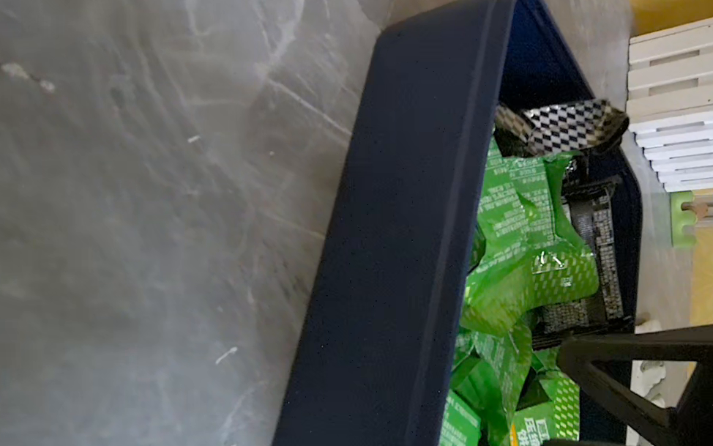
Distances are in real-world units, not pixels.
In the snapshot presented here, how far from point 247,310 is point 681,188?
0.60 meters

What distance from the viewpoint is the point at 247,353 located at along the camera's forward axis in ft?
0.51

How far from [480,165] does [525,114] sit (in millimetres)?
62

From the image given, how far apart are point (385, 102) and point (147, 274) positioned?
9.4 centimetres

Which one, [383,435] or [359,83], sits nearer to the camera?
[383,435]

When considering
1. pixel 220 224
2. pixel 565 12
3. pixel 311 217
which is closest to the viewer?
pixel 220 224

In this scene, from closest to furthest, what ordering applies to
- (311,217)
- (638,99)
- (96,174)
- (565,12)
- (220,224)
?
(96,174) → (220,224) → (311,217) → (565,12) → (638,99)

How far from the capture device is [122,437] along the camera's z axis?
13.0cm

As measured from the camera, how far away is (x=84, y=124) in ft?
0.42

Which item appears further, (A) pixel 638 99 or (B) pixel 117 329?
(A) pixel 638 99

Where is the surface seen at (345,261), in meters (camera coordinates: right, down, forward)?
(-0.002, 0.012, 0.166)

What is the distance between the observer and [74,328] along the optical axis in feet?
0.41

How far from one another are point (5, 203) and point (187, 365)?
0.05 m

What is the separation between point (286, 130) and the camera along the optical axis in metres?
0.17

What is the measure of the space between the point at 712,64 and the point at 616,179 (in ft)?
0.96

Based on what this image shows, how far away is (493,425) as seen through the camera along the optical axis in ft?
0.65

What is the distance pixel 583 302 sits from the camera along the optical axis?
22.5cm

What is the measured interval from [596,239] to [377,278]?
0.431 ft

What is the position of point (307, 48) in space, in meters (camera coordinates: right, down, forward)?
(-0.014, -0.055, 0.176)

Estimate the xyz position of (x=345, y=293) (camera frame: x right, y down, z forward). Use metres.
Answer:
(-0.002, 0.022, 0.160)

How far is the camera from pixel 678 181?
54.2 cm

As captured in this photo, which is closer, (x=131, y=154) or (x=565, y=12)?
(x=131, y=154)

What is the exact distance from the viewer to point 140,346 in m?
0.13
